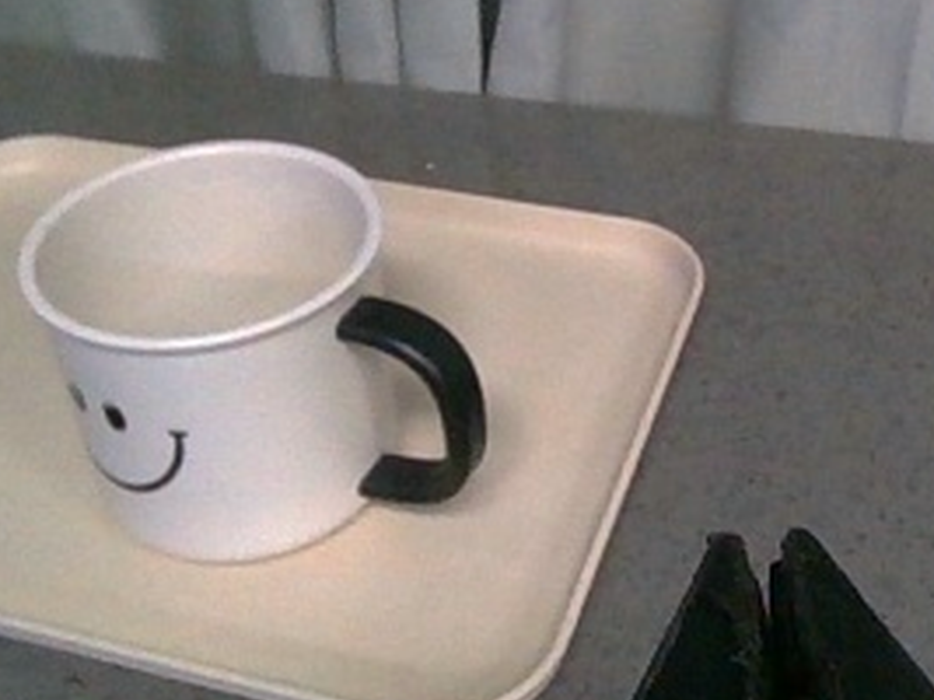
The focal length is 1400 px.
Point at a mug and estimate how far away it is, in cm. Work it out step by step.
Position in the image: (197, 281)
Endpoints: (178, 148), (328, 532)
Size in pixels = √((328 − 178)² + (532 − 148)²) = 412 px
Actual size ≈ 11.5 cm
Distance = focal length × actual size ÷ size in pixels = 1400 × 11.5 ÷ 412 = 39.1 cm
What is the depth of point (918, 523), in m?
0.401
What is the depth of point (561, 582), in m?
0.381
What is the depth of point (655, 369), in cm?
45.9
